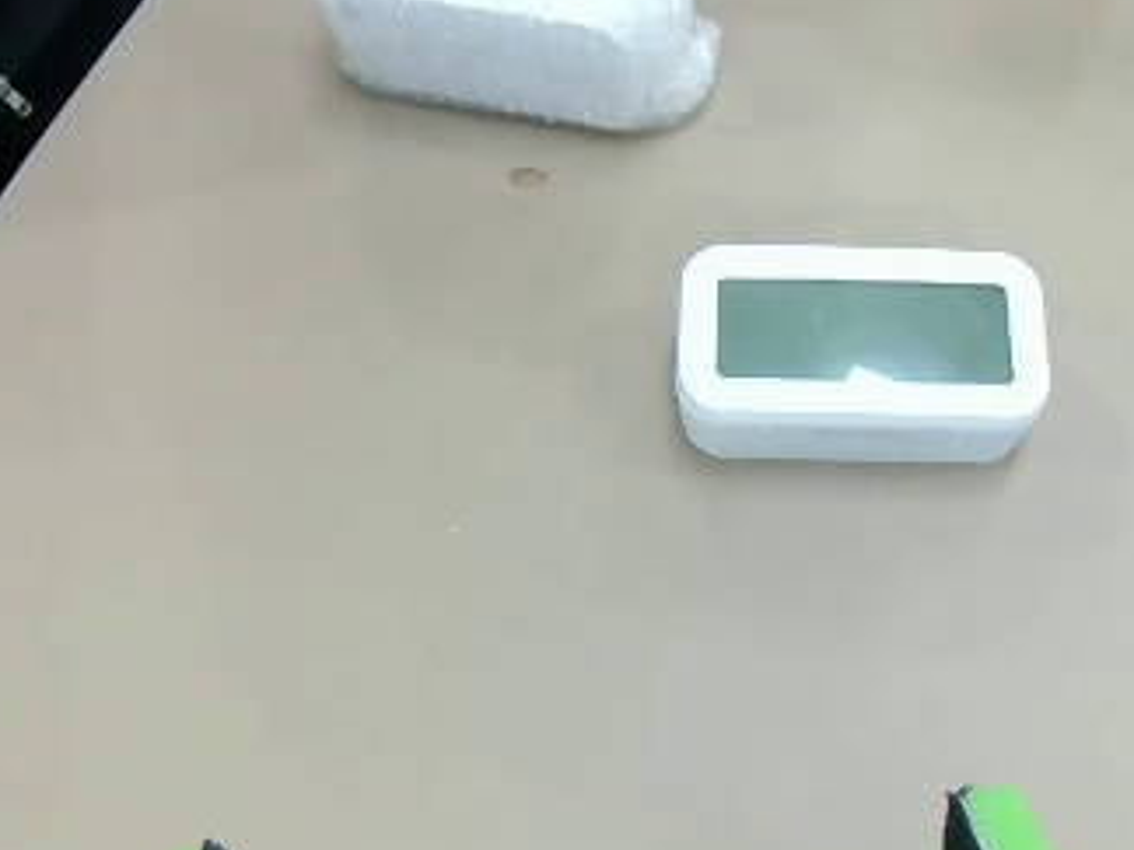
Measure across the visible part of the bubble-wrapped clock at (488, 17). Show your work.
Real size ~ 17.2 cm
Endpoints: (318, 4), (719, 35)
Apparent size = sqrt((719 - 318)**2 + (35 - 4)**2) = 402 px
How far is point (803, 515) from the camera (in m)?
0.47
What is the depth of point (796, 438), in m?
0.46
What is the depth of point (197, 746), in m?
0.47
